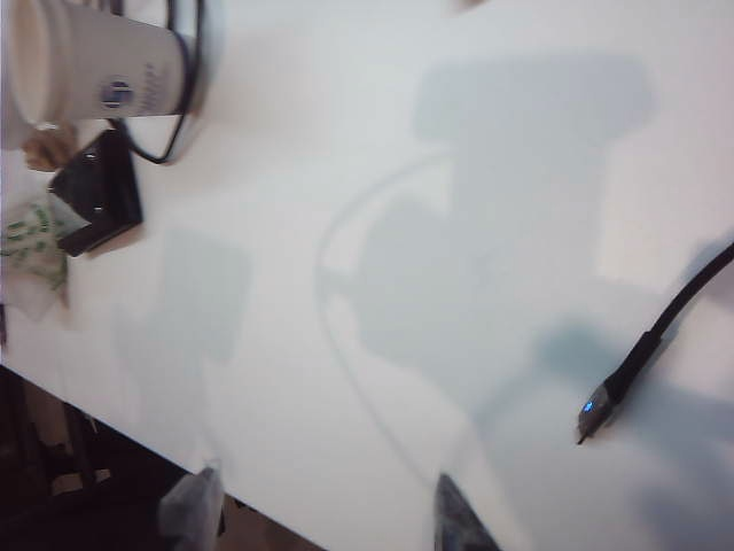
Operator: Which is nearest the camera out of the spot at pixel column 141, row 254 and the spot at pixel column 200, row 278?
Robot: The spot at pixel column 200, row 278.
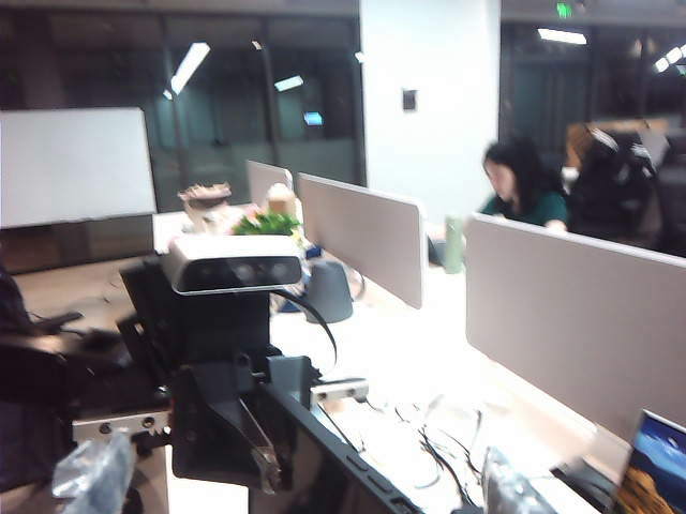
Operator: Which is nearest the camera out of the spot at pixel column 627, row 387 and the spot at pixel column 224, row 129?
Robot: The spot at pixel column 627, row 387.
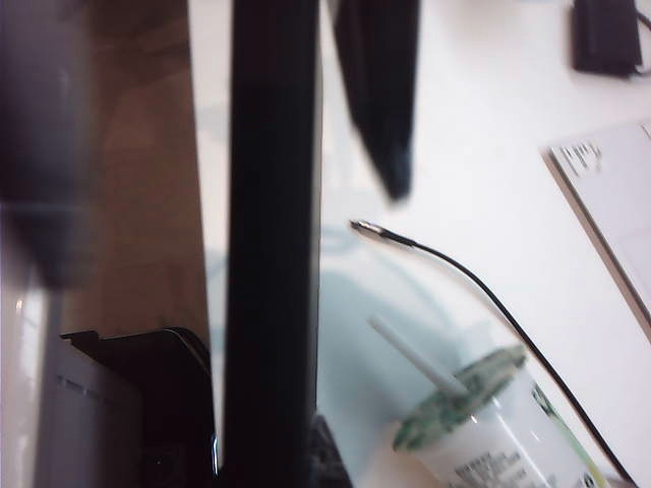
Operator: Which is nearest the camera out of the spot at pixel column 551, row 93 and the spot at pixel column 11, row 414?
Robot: The spot at pixel column 11, row 414.
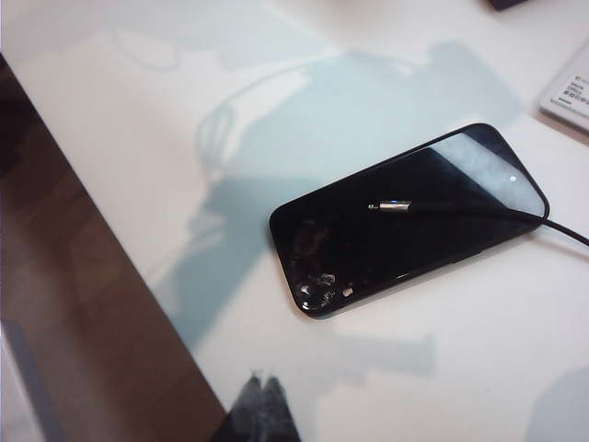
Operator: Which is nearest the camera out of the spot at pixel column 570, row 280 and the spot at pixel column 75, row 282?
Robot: The spot at pixel column 570, row 280.
